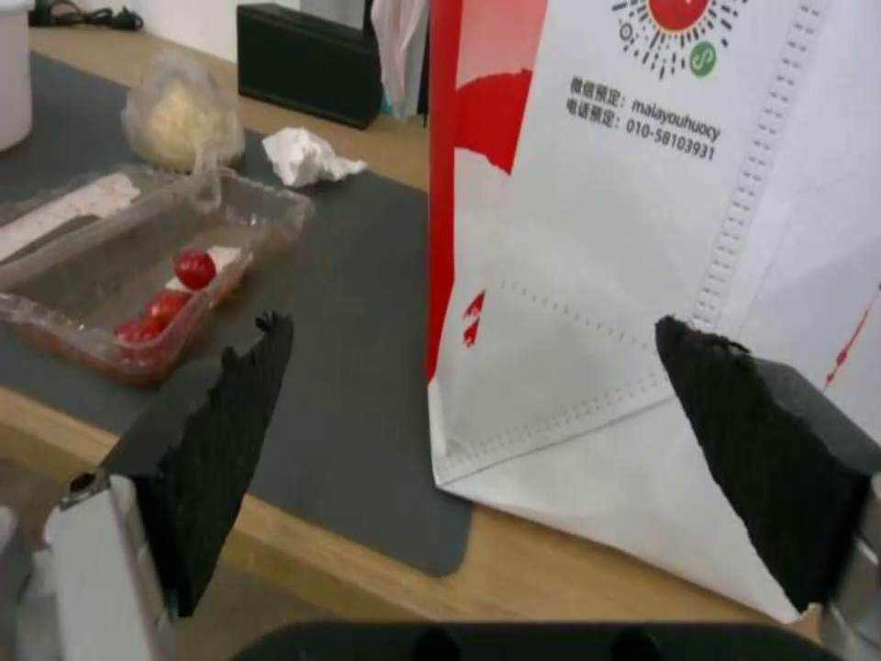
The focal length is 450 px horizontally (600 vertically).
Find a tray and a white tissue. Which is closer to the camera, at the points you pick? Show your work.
Tray: at (69, 290), depth ≈ 28.5 cm
White tissue: at (304, 159), depth ≈ 46.0 cm
Comparison: 28.5 < 46.0
Answer: tray
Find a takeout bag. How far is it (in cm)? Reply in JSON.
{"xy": [647, 159], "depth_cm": 16.7}
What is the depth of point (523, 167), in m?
0.182
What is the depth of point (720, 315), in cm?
17.7
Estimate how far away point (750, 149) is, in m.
0.158
